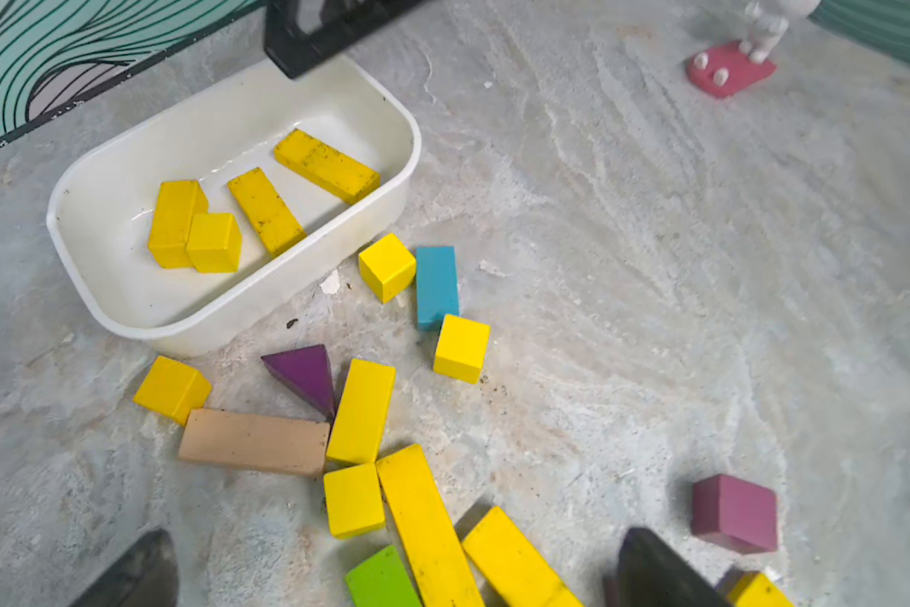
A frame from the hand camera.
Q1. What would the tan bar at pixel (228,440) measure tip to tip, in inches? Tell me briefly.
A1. The estimate for the length of the tan bar at pixel (228,440) is 3 inches.

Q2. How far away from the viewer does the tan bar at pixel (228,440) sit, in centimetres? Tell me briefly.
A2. From the lens, the tan bar at pixel (228,440) is about 31 centimetres away.

